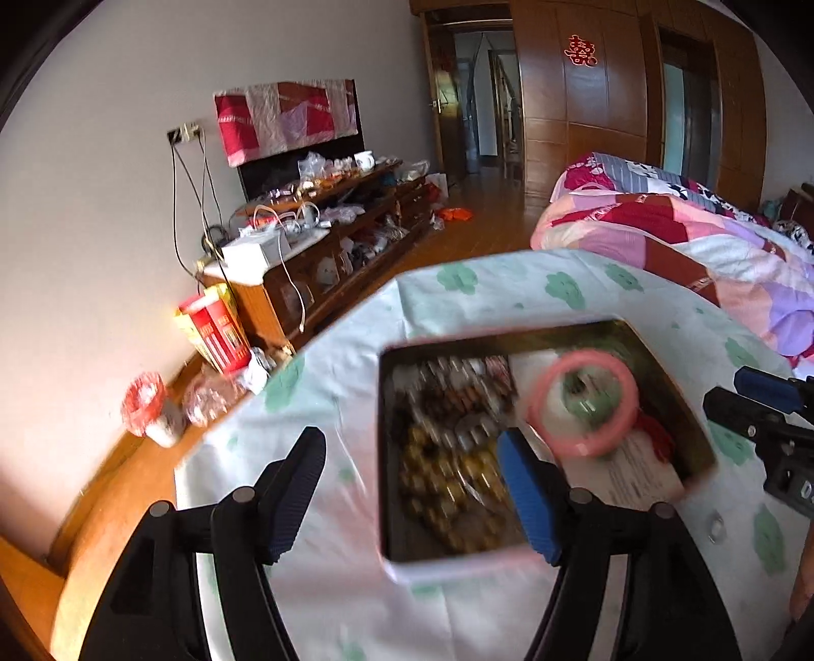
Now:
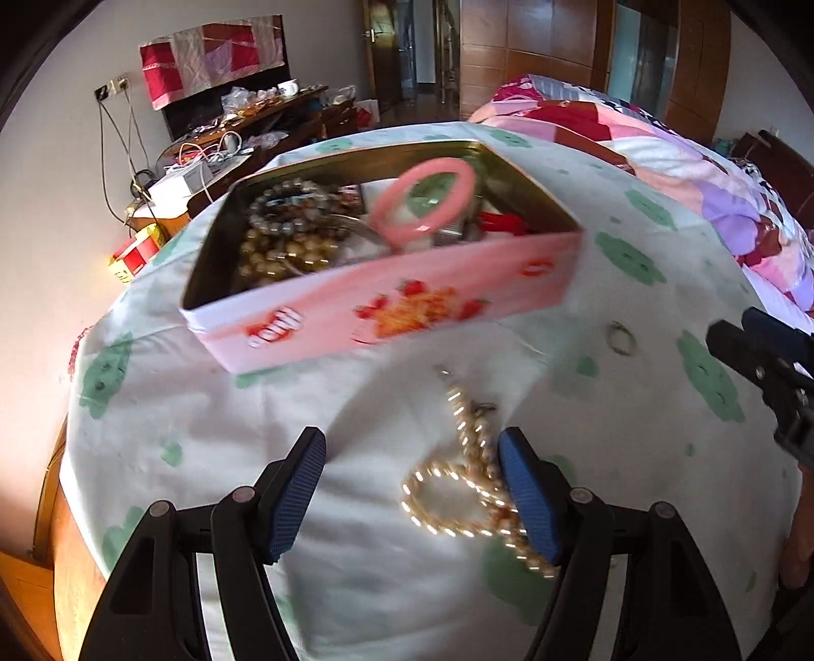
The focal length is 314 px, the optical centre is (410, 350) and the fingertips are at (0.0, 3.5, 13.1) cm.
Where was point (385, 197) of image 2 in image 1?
[538, 384]
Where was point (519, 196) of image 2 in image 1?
[655, 388]
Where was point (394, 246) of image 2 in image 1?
[556, 456]
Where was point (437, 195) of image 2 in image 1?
[595, 400]
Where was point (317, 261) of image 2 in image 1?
[494, 481]
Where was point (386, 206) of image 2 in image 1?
[542, 400]
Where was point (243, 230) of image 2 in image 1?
[400, 416]
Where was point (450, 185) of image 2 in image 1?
[610, 394]
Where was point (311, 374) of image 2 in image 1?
[490, 590]
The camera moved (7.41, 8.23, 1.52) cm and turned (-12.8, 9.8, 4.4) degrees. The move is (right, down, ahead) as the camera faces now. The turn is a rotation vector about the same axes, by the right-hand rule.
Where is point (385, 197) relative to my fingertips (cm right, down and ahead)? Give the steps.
In image 1: (538, 384)
Lens distortion: too large to triangulate
Depth by eye: about 20.7 cm
Right of the camera: about -1.8 cm
Down from the camera: about -11.1 cm
Offset = (right, down, depth) - fingertips = (-1.8, -11.1, 20.7) - (0.0, 3.5, 13.1) = (-1.8, -14.6, 7.6) cm
Between the fingers? no
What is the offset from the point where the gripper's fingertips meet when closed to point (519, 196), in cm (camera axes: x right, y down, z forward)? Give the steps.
In image 1: (655, 388)
Lens distortion: too large to triangulate
Depth by eye: about 17.9 cm
Right of the camera: about 7.1 cm
Down from the camera: about -10.1 cm
Offset = (right, down, depth) - fingertips = (7.1, -10.1, 17.9) - (0.0, 3.5, 13.1) = (7.1, -13.6, 4.8) cm
Between the fingers? no
